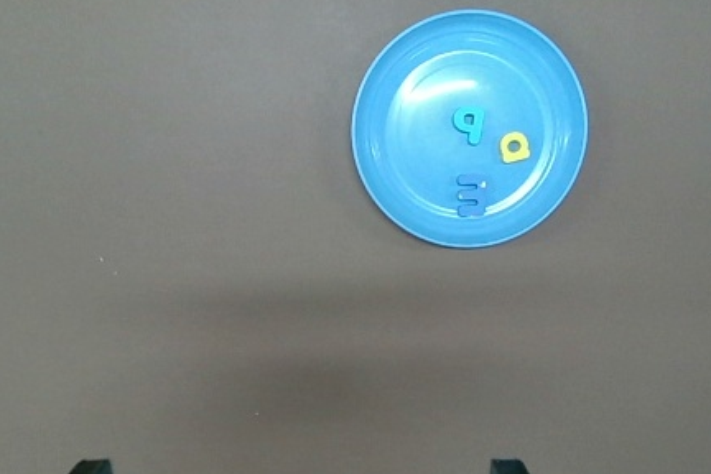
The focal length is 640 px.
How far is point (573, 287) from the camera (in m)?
0.574
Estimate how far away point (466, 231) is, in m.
0.554
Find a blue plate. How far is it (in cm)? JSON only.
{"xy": [468, 130], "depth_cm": 54.7}
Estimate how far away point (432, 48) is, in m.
0.537
